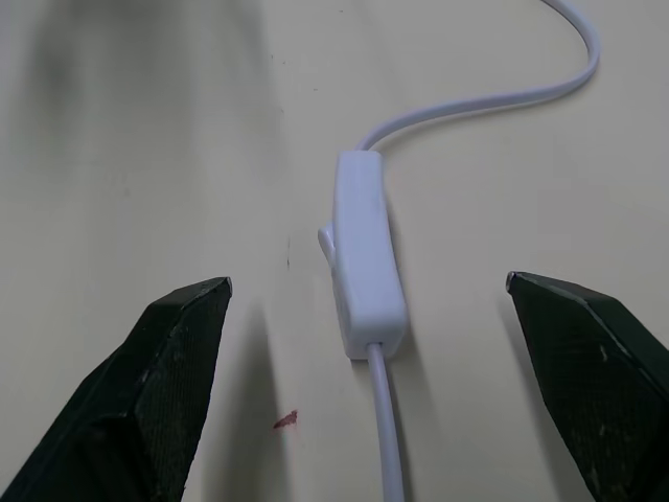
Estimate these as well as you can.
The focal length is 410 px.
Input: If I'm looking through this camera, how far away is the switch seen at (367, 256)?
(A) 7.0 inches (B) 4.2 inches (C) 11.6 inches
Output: (B)
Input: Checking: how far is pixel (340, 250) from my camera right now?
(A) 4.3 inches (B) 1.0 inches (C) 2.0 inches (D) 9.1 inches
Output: (A)
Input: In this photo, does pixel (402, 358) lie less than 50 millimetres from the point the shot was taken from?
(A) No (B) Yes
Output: (A)
